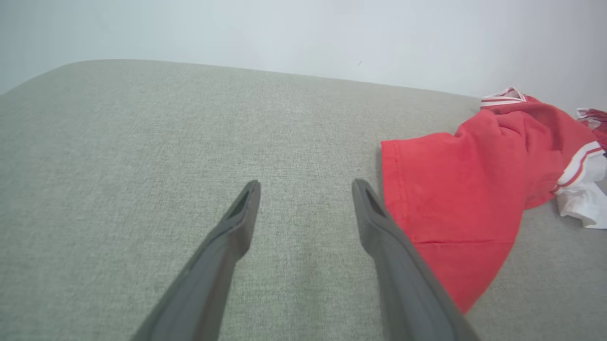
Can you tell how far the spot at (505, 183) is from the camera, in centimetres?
roughly 18 cm
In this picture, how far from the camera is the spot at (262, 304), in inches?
roughly 5 in
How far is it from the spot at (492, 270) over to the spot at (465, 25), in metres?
roughly 0.66 m
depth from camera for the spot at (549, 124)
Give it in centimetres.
roughly 25 cm
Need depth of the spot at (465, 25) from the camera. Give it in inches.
roughly 22 in
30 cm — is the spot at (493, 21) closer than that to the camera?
no
